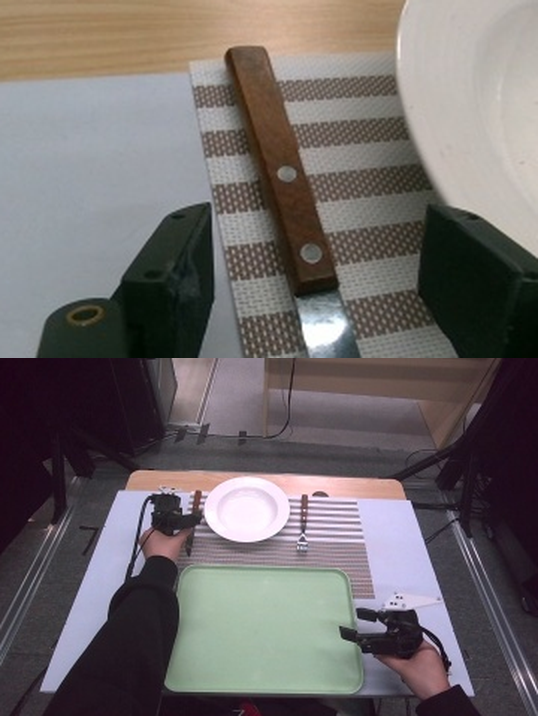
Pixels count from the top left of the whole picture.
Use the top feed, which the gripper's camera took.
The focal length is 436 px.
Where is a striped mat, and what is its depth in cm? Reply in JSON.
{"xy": [370, 152], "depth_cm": 15.5}
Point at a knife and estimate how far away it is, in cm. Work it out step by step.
Pixel: (290, 206)
Edges: (284, 267), (330, 254)
Span in the image = √((330 − 284)² + (267 − 254)²) = 48 px
True span ≈ 1.3 cm
Distance = focal length × true span ÷ span in the image = 436 × 1.3 ÷ 48 = 11.8 cm
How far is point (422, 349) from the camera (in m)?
0.122
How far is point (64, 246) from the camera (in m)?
0.126
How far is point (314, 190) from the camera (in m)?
0.145
